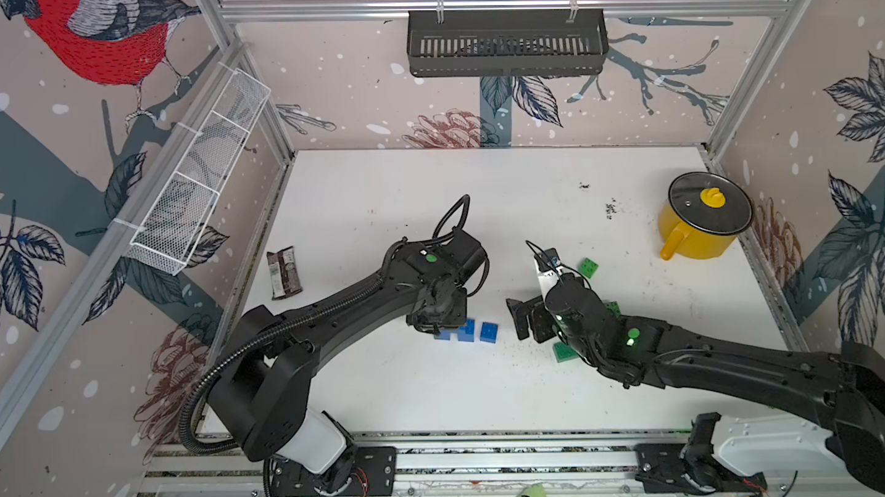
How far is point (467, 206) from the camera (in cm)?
74.3
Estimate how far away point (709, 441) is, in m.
0.642
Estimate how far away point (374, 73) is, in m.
1.096
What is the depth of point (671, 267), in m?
0.993
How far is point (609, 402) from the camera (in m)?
0.827
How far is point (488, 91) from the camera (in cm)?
114.0
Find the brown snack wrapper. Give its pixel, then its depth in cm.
(283, 272), 98.2 cm
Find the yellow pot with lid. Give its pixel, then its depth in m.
(705, 214), 0.945 m
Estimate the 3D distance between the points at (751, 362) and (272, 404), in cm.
50.4
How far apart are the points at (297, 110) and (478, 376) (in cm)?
80.2
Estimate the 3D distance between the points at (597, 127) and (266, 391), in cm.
102.4
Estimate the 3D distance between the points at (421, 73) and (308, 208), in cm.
46.1
